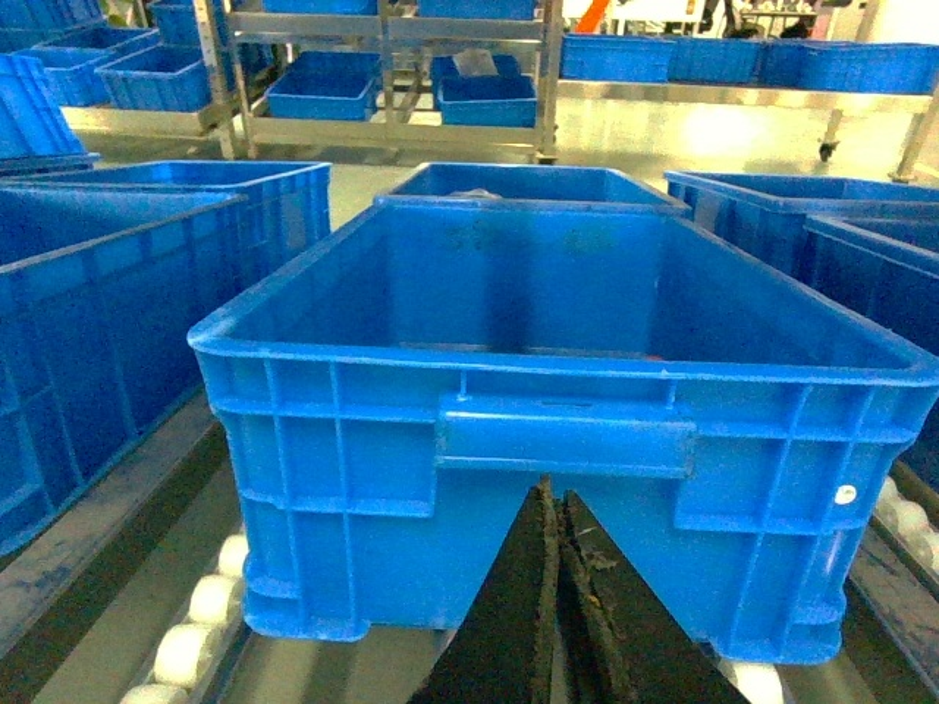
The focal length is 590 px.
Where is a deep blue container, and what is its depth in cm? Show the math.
Pixel: (357, 429)
Edges: (215, 411), (907, 445)
Size in the image = √((907 - 215)² + (445 - 411)²) = 693 px
Real size ≈ 29.6 cm
Depth = focal length · real size / size in the image = 590 · 29.6 / 693 = 25.2 cm
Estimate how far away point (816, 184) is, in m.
1.04
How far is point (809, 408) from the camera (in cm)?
23.7
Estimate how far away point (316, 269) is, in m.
0.38
